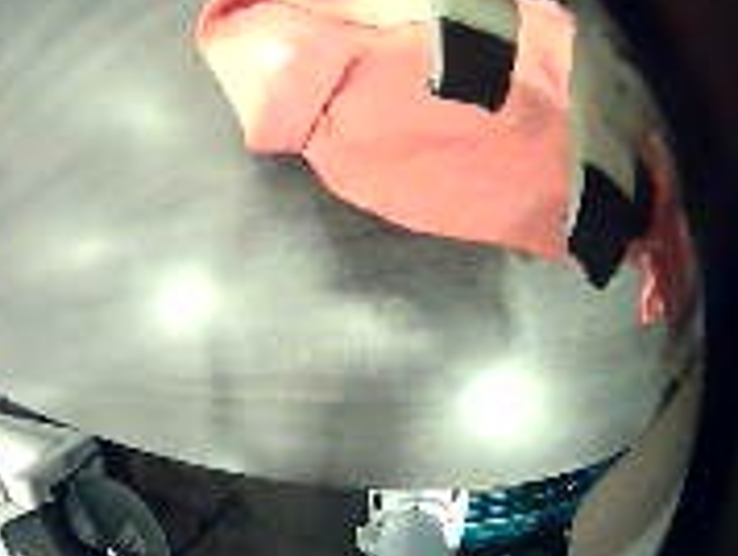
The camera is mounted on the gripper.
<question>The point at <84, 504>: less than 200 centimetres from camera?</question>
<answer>Yes</answer>
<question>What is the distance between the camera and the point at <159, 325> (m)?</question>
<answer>About 0.278 metres</answer>
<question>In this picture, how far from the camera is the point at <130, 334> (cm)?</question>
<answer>About 27.8 centimetres</answer>
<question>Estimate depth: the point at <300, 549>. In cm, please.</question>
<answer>About 117.5 centimetres</answer>
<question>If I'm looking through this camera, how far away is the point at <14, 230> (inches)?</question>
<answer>About 10.2 inches</answer>
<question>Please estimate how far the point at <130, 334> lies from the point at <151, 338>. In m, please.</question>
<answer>About 0.032 metres</answer>
